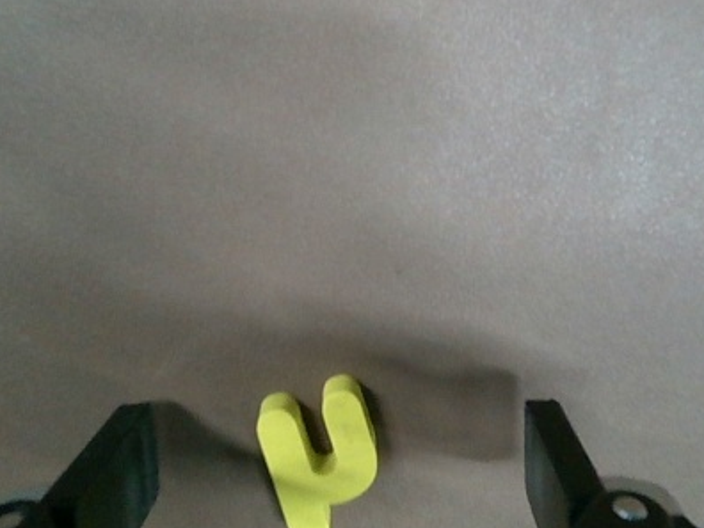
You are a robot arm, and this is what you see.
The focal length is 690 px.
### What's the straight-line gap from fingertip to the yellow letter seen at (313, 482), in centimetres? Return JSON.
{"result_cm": 1.8}

